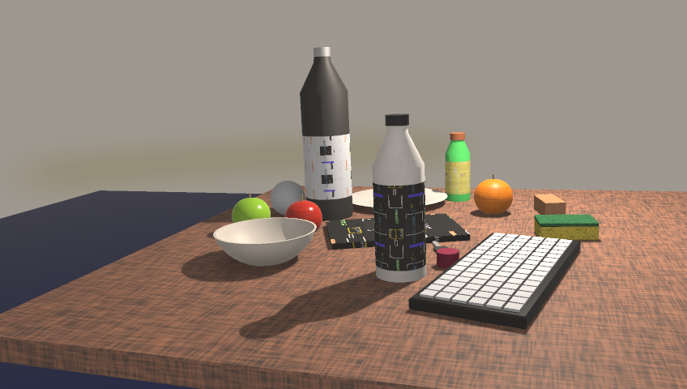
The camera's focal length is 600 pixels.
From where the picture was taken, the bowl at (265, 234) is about 938 mm away.
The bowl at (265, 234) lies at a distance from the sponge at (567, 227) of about 462 mm.
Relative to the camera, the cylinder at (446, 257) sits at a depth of 802 mm.
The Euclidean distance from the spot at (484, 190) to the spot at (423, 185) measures 349 mm.
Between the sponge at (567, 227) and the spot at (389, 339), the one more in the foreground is the spot at (389, 339).
